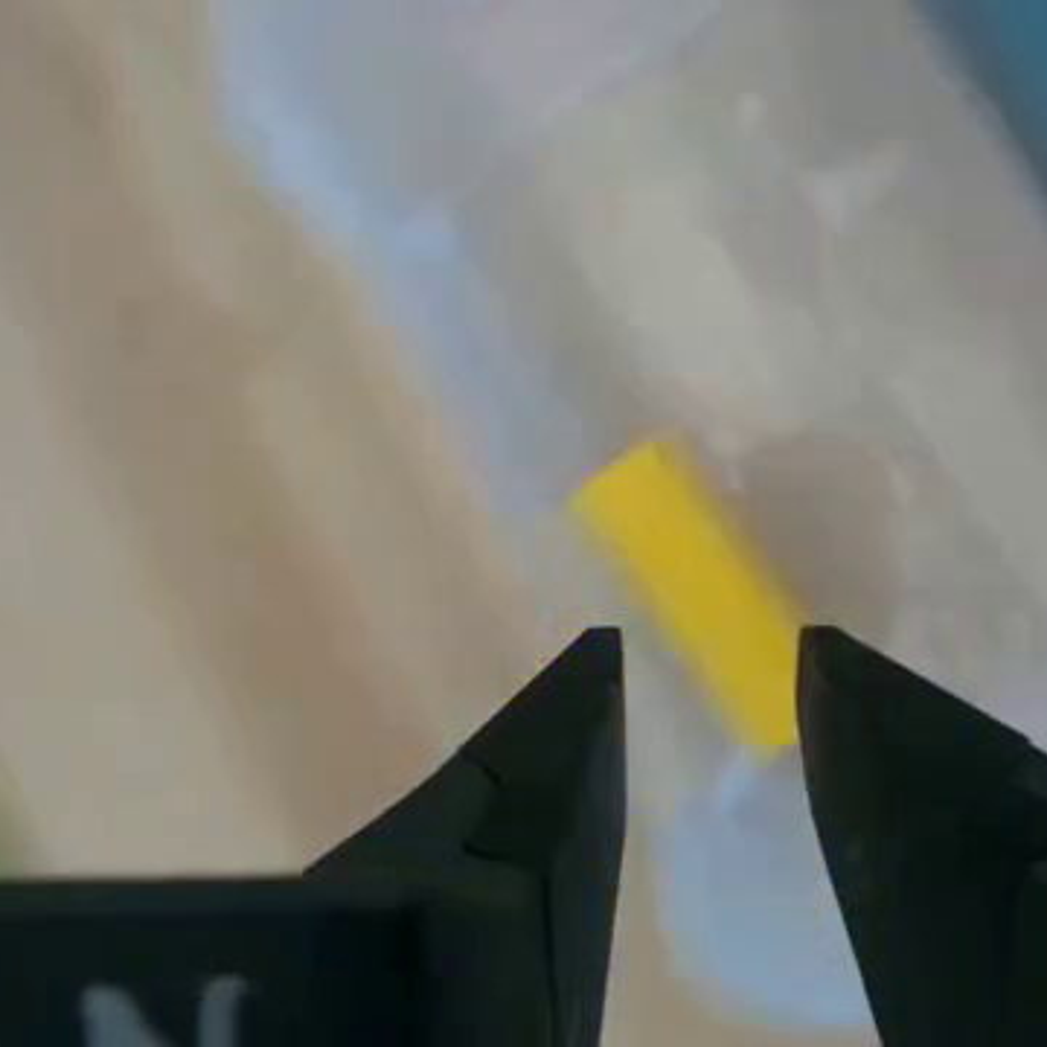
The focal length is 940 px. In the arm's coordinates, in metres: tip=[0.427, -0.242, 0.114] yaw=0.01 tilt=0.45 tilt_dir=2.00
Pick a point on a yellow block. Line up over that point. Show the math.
Yellow block: at (690, 588)
Spot straight below the gripper: (763, 629)
Error right in the picture ≈ -0.015 m
Error up in the picture ≈ 0.008 m
Picture right, in the arm's axes = (cos(yaw), sin(yaw)) = (cos(0.01), sin(0.01)) = (1.000, 0.010)
Picture up, in the arm's axes = (-sin(yaw), cos(yaw)) = (-0.010, 1.000)
Move = error right · picture right + error up · picture up = -0.015 · (1.000, 0.010) + 0.008 · (-0.010, 1.000) = (-0.015, 0.008) m
Target = tip + move = (0.427, -0.242) + (-0.015, 0.008) = (0.412, -0.234) m
Length of the move = √((-0.015)² + 0.008²) = 0.017 m
Already lined up (within 0.02 m)? 0.017 < 0.02, so yes
